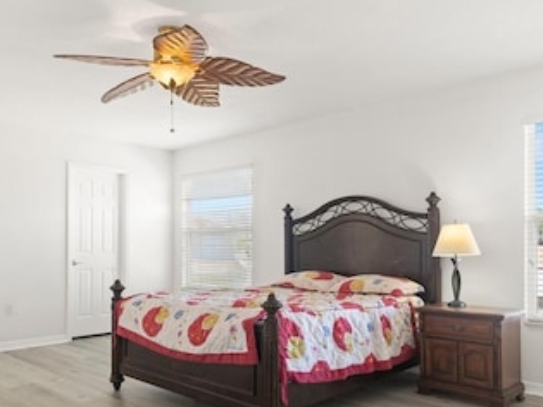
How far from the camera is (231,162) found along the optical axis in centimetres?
632

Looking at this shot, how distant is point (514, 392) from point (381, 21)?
105 inches

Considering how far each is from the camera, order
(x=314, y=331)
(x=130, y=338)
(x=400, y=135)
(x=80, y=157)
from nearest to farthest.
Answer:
(x=314, y=331) < (x=130, y=338) < (x=400, y=135) < (x=80, y=157)

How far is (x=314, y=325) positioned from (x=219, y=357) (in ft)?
2.07

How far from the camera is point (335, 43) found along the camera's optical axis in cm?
361

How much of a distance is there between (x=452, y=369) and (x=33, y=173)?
4.67 m

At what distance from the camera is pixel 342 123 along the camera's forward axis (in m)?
5.30

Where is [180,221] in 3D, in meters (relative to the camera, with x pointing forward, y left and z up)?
(6.99, 1.28, -0.27)

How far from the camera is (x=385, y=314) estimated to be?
3823 millimetres

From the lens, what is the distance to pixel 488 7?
3.17 m

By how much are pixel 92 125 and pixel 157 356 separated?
306 cm

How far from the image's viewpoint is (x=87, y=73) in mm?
3996

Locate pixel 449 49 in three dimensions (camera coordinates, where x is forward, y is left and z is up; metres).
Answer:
(3.76, -1.20, 1.04)

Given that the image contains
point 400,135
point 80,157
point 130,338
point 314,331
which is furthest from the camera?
point 80,157

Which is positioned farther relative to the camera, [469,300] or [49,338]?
[49,338]

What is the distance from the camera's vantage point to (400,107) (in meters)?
4.89

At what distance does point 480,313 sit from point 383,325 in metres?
0.66

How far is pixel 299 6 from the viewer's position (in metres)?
3.05

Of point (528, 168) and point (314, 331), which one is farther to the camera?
point (528, 168)

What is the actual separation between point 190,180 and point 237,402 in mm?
4293

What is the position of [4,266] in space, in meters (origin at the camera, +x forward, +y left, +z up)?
(5.25, 2.89, -0.68)

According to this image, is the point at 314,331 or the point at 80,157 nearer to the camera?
the point at 314,331

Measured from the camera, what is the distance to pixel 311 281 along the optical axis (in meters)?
4.81
